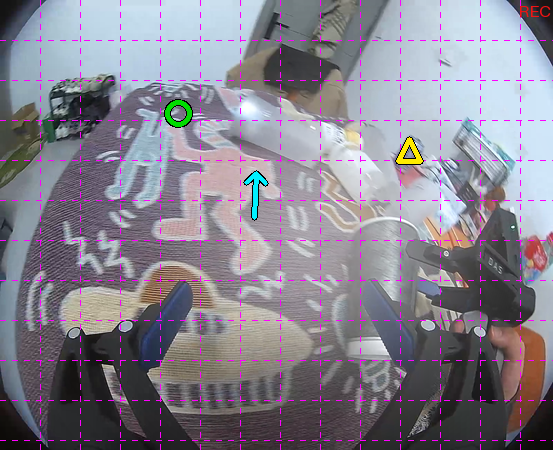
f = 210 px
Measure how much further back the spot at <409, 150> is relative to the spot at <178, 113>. 165 millimetres
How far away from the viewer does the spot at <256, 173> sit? 304 millimetres
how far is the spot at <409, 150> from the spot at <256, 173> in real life 488 millimetres
